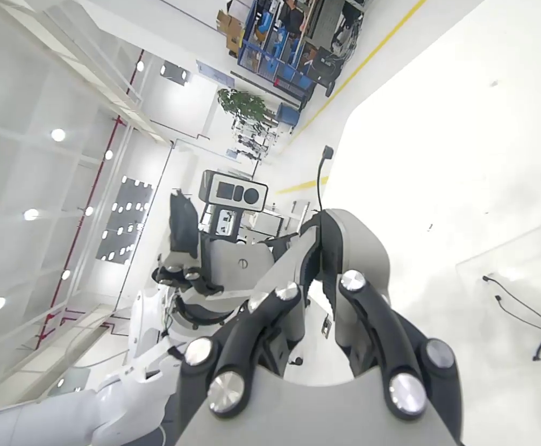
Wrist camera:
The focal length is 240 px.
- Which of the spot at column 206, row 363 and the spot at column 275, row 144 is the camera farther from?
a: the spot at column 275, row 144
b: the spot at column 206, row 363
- a
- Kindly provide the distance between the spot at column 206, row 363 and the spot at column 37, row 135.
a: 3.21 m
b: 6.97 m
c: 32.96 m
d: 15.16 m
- b
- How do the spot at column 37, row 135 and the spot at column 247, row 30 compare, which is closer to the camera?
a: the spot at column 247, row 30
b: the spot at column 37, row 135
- a
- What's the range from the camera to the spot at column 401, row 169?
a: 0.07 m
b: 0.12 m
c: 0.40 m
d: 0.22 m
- c
